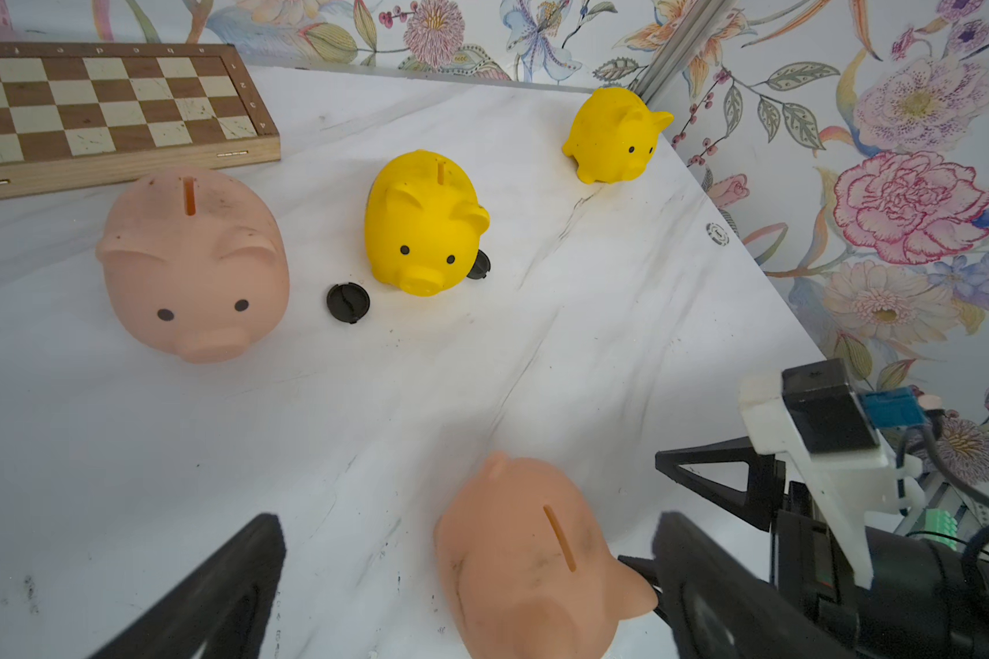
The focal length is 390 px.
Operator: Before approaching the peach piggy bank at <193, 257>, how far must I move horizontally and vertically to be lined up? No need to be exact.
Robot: You'd go 15 centimeters left and 2 centimeters up.
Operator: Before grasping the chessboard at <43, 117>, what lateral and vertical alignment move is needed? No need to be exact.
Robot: 32 centimeters left and 8 centimeters up.
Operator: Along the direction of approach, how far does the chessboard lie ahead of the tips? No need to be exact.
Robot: About 26 centimeters.
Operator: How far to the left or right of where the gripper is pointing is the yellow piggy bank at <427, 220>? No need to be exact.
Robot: That's 3 centimeters left.
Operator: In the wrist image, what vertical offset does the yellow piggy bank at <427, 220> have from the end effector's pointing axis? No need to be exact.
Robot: Moving 2 centimeters up aligns it.
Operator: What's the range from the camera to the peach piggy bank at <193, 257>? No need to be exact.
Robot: Maybe 21 centimeters.
